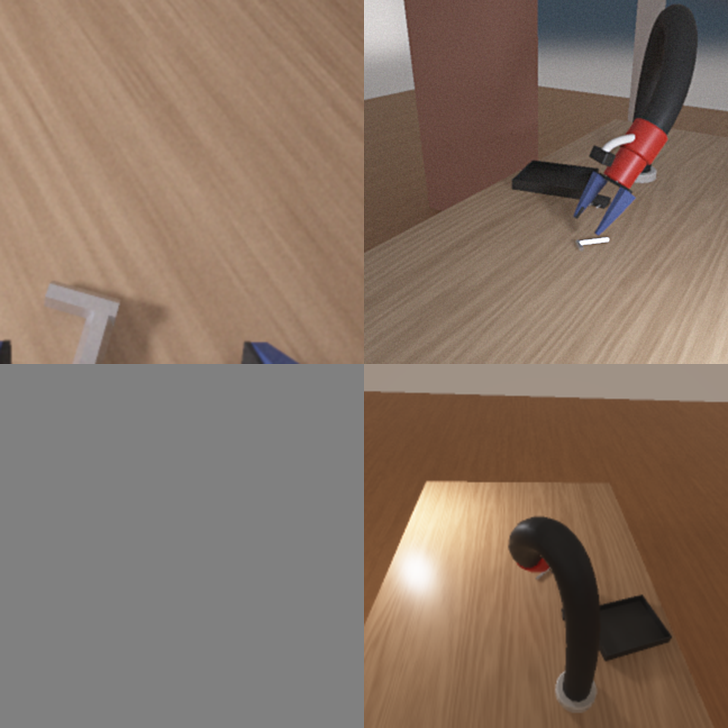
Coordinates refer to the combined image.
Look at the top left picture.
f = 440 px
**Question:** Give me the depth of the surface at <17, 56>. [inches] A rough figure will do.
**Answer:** Looks like 8 in.

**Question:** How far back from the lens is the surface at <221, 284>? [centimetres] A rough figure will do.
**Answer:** Depth: 17 cm.

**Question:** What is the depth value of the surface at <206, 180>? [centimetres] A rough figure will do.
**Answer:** It's roughly 19 cm from the lens.

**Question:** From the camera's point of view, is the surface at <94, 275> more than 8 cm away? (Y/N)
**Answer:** Y.

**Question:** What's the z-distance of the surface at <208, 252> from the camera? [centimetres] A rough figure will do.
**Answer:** Approximately 17 cm.

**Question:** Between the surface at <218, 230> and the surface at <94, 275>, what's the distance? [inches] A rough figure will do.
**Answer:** Approximately 2 in.

